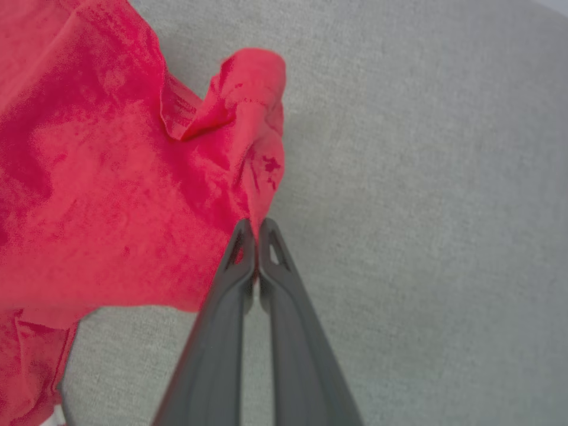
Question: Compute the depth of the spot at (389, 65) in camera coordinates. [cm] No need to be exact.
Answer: 20 centimetres

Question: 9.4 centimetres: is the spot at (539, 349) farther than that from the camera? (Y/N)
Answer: Y

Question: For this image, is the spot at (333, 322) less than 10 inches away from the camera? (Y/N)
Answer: Y

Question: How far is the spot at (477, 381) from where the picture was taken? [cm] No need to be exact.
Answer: 19 centimetres

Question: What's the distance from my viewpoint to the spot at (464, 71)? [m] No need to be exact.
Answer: 0.21 metres

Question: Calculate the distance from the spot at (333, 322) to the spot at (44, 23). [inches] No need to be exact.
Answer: 10 inches

